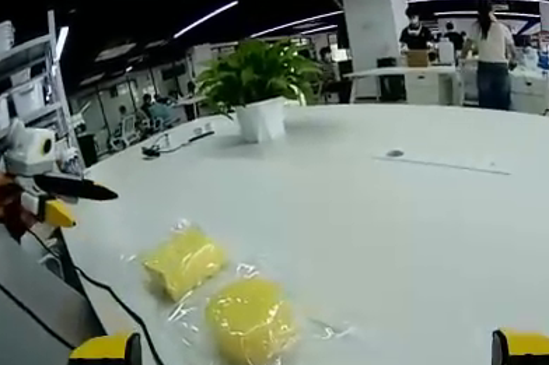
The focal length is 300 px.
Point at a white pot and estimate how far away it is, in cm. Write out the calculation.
Pixel: (261, 120)
Edge pixels: (238, 120), (283, 120)
Span in the image = 283 - 238 = 45 px
Actual span: about 13.8 cm
Depth = focal length * actual span / span in the image = 300 * 13.8 / 45 = 92.0 cm
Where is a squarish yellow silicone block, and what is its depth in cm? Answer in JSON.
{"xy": [189, 258], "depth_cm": 32.8}
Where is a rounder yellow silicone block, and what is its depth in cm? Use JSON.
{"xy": [248, 316], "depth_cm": 22.7}
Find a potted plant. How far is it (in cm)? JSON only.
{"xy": [248, 83], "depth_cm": 71.7}
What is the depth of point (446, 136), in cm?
68.4
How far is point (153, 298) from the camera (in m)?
0.318
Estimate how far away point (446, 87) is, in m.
2.844
